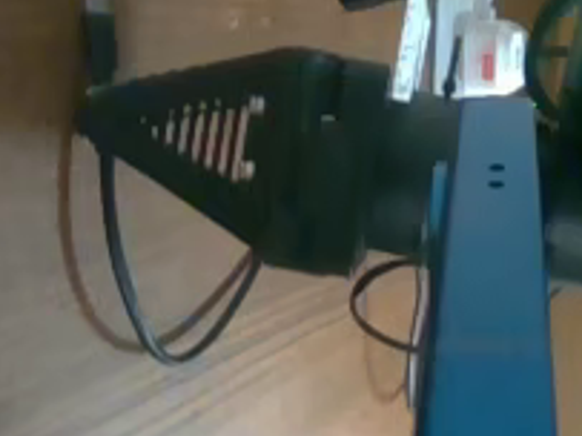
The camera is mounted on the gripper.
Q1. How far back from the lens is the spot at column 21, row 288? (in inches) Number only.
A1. 12.9

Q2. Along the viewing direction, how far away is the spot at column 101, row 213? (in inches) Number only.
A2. 14.2

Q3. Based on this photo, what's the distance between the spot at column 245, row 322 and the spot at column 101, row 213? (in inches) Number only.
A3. 4.6

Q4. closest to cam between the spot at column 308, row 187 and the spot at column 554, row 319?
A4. spot at column 308, row 187

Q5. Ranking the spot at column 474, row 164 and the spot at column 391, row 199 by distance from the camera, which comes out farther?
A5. spot at column 391, row 199

